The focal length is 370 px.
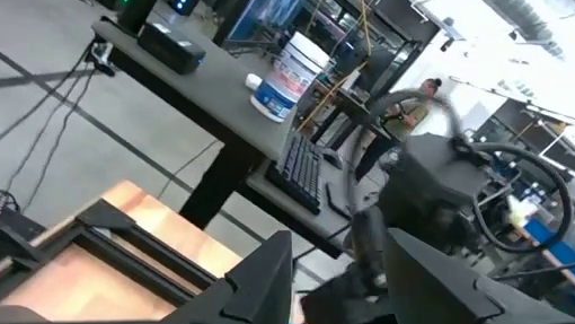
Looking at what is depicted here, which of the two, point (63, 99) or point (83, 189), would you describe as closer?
point (83, 189)

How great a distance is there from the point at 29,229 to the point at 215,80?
50.5cm

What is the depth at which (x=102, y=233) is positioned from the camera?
47.7cm

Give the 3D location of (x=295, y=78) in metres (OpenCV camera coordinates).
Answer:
(0.022, -0.205, 0.914)

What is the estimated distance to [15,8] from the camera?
2.671m

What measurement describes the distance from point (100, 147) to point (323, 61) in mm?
1627

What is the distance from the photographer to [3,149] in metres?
1.607

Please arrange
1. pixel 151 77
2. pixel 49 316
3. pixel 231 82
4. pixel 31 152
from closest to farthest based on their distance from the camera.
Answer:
pixel 49 316
pixel 151 77
pixel 231 82
pixel 31 152

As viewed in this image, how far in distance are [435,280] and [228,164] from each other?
758 millimetres

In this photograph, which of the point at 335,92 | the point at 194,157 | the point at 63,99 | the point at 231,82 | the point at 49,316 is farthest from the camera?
the point at 335,92

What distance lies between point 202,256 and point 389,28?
4405mm

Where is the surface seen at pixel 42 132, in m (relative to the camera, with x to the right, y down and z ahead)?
(-1.212, -0.144, 1.847)

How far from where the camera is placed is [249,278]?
0.073 m

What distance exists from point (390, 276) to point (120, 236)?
1.618 feet

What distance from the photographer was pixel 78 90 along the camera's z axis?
236.6cm

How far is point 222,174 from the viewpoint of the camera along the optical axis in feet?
2.695

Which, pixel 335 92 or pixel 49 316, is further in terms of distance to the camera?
pixel 335 92

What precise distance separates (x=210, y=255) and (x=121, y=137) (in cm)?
191.3

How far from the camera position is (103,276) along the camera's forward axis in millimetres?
450

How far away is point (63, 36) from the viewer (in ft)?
9.199

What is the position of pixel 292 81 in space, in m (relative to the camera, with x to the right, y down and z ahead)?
(0.014, -0.197, 0.915)

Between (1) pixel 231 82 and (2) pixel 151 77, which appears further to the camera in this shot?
(1) pixel 231 82

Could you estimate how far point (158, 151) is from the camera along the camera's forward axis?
7.910ft
